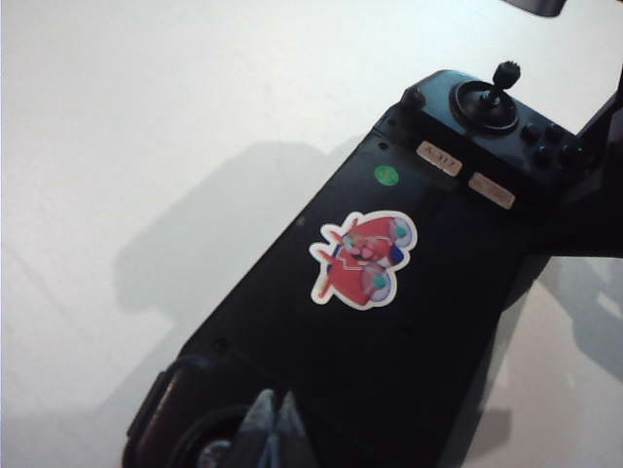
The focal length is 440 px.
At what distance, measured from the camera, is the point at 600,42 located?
323mm

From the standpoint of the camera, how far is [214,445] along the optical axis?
11.2cm

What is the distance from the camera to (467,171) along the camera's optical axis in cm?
18.7

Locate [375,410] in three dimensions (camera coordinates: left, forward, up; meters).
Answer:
(-0.016, 0.129, -0.051)

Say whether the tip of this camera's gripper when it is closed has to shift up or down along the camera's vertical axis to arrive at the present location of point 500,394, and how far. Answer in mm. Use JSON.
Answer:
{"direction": "down", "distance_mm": 26}

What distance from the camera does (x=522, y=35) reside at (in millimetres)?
298

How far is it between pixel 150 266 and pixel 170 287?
0.036 feet

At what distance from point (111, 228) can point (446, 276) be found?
0.407 ft

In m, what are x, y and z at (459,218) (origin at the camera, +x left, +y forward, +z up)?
(-0.055, 0.174, 0.006)

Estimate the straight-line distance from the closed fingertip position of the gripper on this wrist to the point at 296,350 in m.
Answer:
0.04

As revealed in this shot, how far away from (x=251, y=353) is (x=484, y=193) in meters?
0.12

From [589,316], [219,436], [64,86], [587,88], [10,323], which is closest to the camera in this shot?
[219,436]

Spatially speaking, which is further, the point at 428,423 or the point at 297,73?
the point at 297,73

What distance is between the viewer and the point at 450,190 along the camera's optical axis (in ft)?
0.59

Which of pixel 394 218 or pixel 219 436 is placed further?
pixel 394 218

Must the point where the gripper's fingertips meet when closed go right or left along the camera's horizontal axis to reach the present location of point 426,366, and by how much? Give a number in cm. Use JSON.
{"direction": "right", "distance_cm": 4.3}

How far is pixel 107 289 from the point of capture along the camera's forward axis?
0.15 metres

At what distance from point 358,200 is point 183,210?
69 millimetres

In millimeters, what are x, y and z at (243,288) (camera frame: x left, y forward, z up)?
(25, 143, -17)

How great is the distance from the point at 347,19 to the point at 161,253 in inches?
6.89

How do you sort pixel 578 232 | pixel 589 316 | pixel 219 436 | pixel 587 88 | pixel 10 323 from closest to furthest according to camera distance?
pixel 219 436
pixel 10 323
pixel 578 232
pixel 589 316
pixel 587 88

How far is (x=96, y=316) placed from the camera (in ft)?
0.49

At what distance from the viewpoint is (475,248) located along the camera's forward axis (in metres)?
0.17

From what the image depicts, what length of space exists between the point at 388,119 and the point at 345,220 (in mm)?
59

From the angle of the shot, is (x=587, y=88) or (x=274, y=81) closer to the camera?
(x=274, y=81)

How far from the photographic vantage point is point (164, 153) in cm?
18.4

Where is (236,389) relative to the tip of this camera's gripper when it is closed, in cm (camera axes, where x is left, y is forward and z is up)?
(1.4, 2.6, -0.4)
